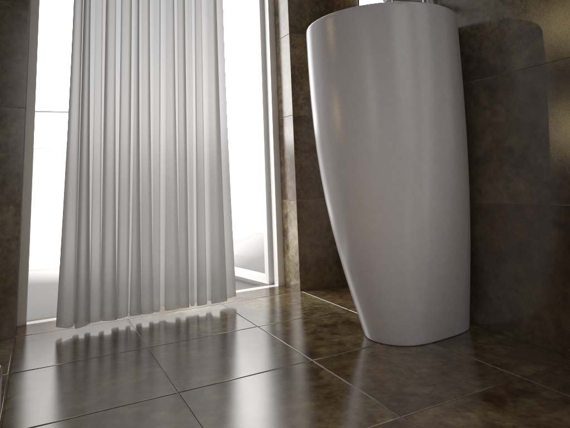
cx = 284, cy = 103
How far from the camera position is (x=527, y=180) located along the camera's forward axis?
1.27m

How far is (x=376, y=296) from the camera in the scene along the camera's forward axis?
50.2 inches

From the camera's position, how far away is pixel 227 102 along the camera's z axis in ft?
8.20

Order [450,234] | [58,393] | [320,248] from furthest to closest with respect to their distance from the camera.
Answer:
[320,248] > [450,234] > [58,393]

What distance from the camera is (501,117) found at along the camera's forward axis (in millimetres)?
1350

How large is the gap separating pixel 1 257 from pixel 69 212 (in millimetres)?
235

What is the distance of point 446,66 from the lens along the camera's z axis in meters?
1.30

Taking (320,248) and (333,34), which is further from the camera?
(320,248)

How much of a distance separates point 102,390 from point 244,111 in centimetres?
144

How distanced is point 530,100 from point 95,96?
1355 mm

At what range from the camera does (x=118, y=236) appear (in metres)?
1.61

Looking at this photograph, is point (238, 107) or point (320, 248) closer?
point (320, 248)

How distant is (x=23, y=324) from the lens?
1.61 meters

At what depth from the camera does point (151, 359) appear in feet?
4.08

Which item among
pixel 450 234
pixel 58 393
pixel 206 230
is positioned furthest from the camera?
pixel 206 230

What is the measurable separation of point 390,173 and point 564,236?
17.4 inches

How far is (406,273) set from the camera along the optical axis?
4.07 ft

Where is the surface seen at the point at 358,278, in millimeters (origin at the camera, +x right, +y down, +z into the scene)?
(199, 476, 1306)

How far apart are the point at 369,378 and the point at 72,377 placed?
27.6 inches

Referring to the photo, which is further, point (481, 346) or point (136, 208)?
point (136, 208)

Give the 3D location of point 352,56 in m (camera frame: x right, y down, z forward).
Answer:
(0.18, -0.13, 1.29)

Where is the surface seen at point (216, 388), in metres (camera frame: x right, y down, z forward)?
(-0.15, 0.62, 1.06)

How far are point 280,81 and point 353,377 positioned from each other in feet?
4.25
